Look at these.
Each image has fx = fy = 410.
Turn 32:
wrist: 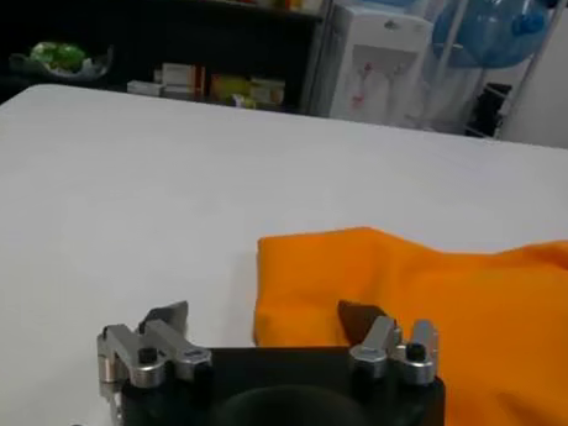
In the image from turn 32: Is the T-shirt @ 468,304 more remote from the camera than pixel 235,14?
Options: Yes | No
No

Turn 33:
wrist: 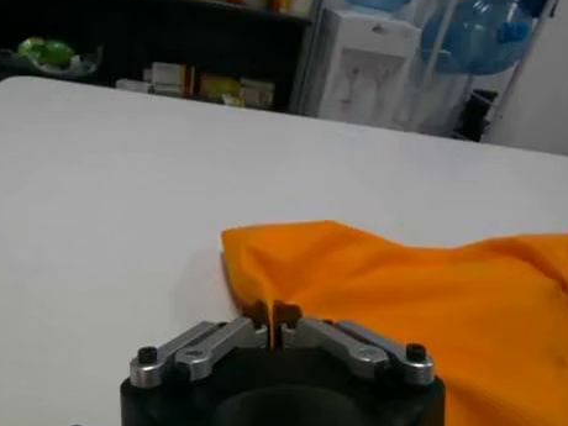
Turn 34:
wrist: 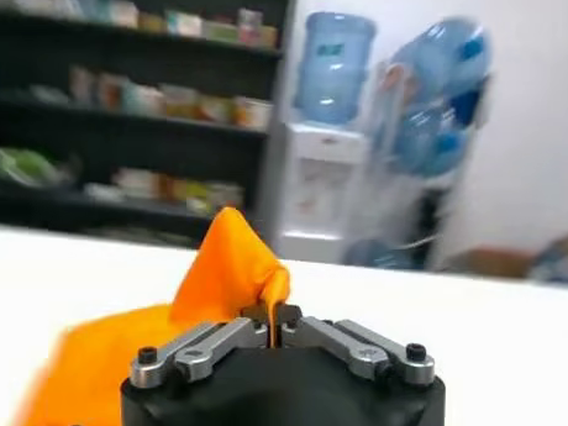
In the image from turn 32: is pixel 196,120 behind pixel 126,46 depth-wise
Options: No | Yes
No

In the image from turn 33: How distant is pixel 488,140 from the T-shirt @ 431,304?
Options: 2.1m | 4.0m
2.1m

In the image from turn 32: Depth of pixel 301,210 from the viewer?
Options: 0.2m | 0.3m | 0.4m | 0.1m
0.4m

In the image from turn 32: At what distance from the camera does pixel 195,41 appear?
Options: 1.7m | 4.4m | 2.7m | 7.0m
1.7m

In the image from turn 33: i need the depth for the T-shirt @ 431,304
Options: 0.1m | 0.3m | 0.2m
0.3m

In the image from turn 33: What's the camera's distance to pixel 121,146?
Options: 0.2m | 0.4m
0.4m

